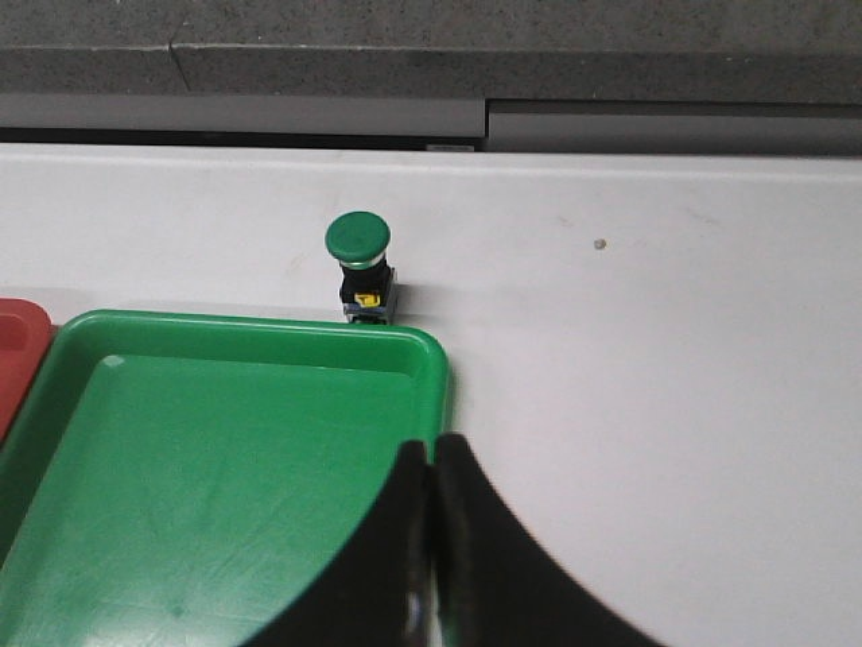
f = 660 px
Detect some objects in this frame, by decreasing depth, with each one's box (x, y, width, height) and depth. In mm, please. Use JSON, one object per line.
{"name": "green plastic tray", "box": [0, 311, 449, 336], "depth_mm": 388}
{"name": "black bottle with green cap", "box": [326, 212, 70, 112], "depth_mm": 385}

